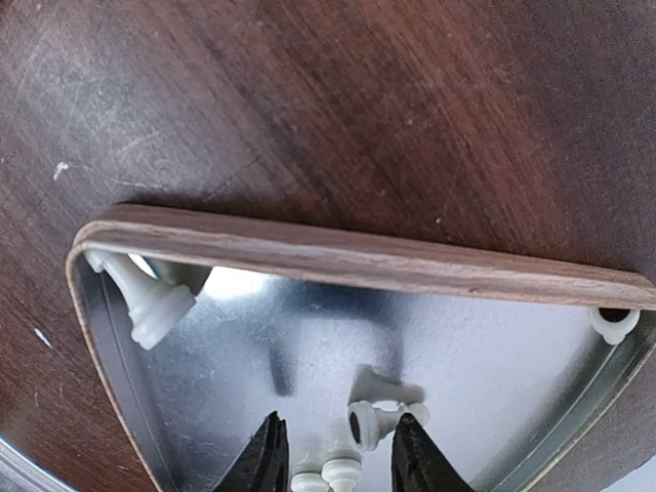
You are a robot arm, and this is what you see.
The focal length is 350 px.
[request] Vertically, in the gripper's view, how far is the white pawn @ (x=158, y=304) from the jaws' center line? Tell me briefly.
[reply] 49 millimetres up in the tool frame.
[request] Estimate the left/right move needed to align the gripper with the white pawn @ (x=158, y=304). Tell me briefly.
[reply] 38 millimetres to the left, approximately.
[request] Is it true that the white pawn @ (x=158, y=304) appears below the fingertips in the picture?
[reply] No.
